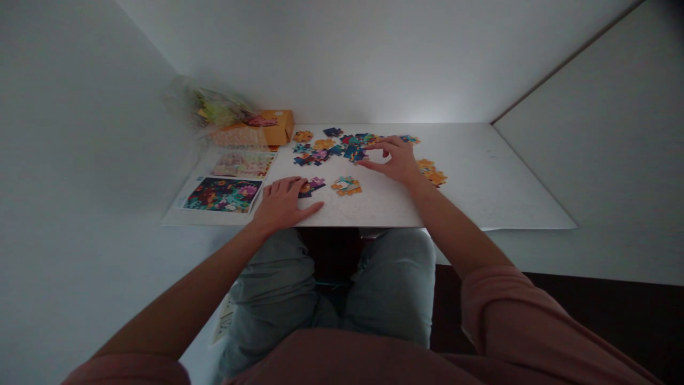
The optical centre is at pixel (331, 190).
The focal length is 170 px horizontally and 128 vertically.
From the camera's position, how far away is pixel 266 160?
46.1 centimetres

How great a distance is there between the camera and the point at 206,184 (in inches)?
16.60

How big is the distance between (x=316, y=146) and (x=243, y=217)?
12.51 inches

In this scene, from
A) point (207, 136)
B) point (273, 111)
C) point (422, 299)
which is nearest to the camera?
point (422, 299)

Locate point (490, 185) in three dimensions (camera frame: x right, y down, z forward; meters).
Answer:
(0.389, -0.016, 0.403)

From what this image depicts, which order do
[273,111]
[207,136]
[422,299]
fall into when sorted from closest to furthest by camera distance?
1. [422,299]
2. [207,136]
3. [273,111]

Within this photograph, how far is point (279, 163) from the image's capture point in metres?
0.45

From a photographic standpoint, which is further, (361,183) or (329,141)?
(329,141)

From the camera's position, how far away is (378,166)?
36.3cm

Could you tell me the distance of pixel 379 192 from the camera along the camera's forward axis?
39.7cm

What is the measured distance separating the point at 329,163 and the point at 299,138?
15.6cm

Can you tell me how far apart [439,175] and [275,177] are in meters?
0.42

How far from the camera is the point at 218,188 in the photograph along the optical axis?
1.351 ft

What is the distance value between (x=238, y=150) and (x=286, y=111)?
0.21 m

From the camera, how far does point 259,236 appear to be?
0.31 metres

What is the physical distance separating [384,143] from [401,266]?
1.201ft

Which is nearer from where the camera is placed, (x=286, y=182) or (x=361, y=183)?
(x=286, y=182)

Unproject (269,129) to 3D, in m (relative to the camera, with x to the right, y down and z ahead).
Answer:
(-0.172, -0.222, 0.457)

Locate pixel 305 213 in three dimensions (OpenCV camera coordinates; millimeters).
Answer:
(-54, 66, 350)

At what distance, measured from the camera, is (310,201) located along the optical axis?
0.39 m

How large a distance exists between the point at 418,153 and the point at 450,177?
0.393 ft

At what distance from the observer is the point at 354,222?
0.36m

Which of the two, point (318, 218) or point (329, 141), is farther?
point (329, 141)
